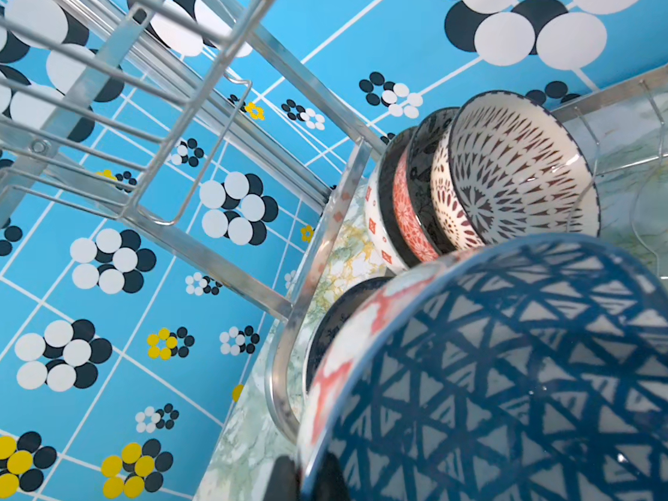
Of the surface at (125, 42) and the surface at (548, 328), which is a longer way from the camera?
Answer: The surface at (125, 42).
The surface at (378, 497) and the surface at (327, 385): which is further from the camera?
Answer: The surface at (378, 497).
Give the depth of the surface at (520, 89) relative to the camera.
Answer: 0.450 m.
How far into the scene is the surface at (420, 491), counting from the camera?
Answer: 0.134 m.
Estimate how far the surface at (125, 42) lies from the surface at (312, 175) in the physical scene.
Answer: 0.541 m.
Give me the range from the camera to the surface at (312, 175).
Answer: 0.753 m.
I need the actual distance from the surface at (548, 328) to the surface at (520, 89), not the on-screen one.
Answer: 0.379 m.
